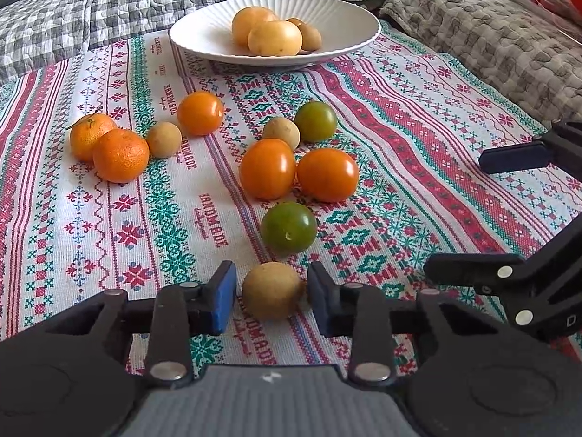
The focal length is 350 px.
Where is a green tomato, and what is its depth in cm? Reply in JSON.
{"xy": [287, 226], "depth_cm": 16.7}
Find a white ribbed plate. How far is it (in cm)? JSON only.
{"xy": [347, 26], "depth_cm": 33.8}
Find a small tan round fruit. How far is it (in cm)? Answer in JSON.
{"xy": [272, 287], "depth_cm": 13.9}
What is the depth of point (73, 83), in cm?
31.9
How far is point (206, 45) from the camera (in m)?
0.322
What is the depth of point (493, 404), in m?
0.043
